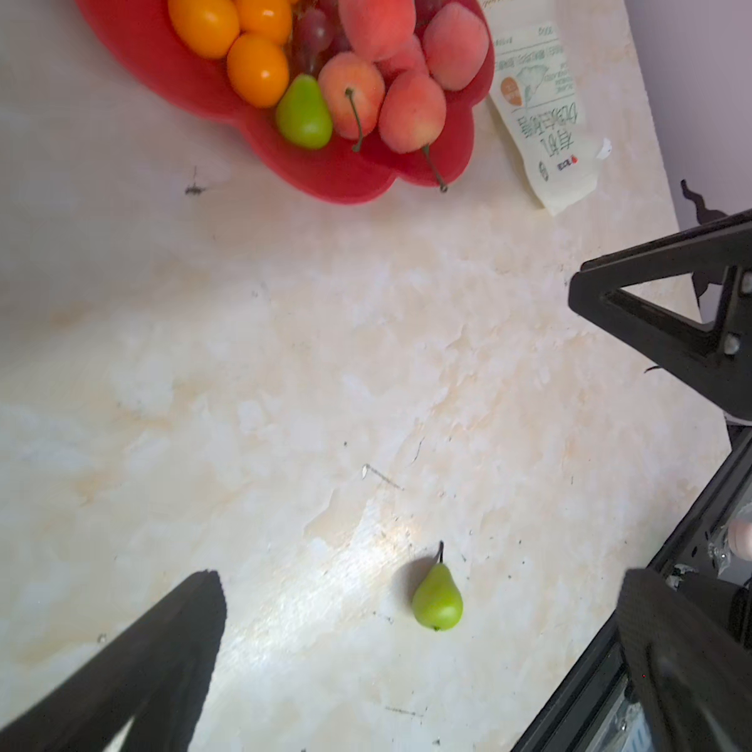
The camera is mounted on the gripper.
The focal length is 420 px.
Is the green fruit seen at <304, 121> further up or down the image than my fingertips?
up

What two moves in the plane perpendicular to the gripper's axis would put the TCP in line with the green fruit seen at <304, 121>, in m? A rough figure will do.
left 0.06, up 0.09

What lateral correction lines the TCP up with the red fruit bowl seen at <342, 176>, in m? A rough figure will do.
left 0.04

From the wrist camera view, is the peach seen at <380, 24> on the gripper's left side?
yes

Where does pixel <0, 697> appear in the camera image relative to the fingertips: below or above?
below

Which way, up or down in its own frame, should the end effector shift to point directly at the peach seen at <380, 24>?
up

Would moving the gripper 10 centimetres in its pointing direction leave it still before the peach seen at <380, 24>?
yes

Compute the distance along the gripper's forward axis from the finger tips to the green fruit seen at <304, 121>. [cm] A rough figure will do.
21

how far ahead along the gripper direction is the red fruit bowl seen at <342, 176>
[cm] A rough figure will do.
19

